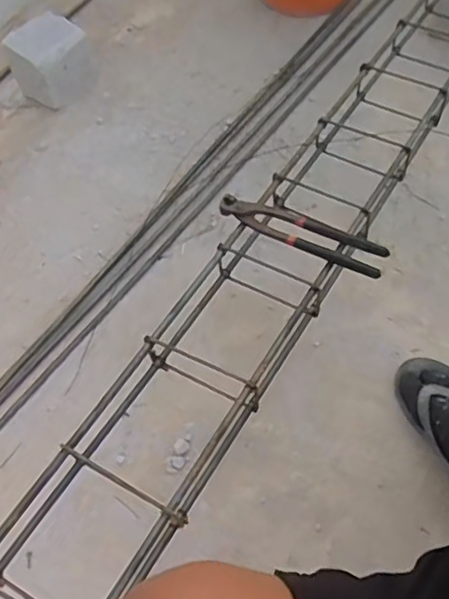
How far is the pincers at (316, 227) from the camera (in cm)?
75.7
